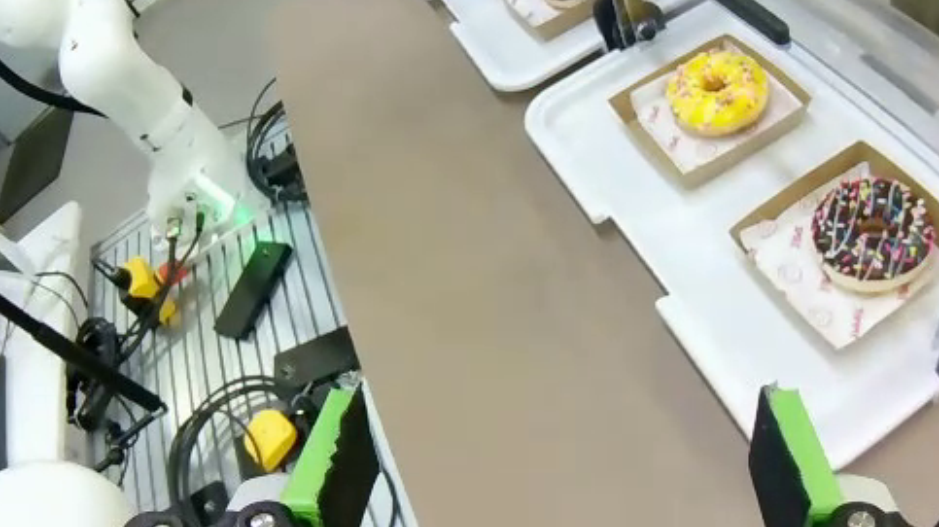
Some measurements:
### Turn the picture upside down. Is the yellow donut at (716, 90) now to the right or left of the sprinkled donut at (871, 230)?
Right

### From the camera's view, can you rule out the yellow donut at (716, 90) being to the left of the sprinkled donut at (871, 230)?
No

